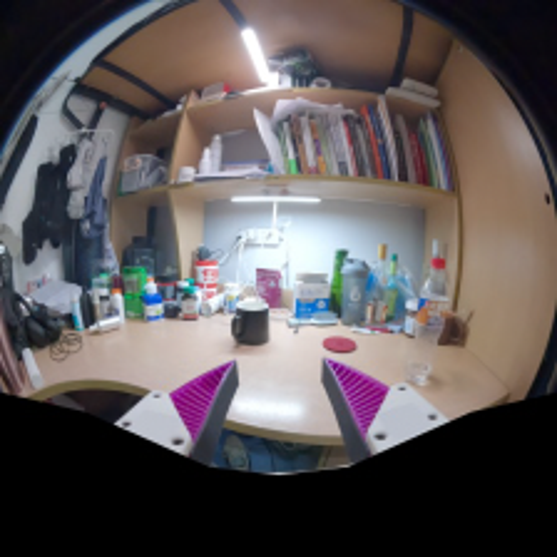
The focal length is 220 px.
Q1. Point to a red cap, then give the depth in cm.
A1. (x=438, y=264), 32.5cm

Q2. Locate a black mug and estimate the distance from the camera (cm).
A2. (x=249, y=324), 54.1cm

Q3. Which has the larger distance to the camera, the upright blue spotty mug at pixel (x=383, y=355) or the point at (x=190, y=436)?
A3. Upright blue spotty mug not found

Q4. what depth is the small red lid-like disc at pixel (x=339, y=344) at
Measure in cm.
A4. 56.2

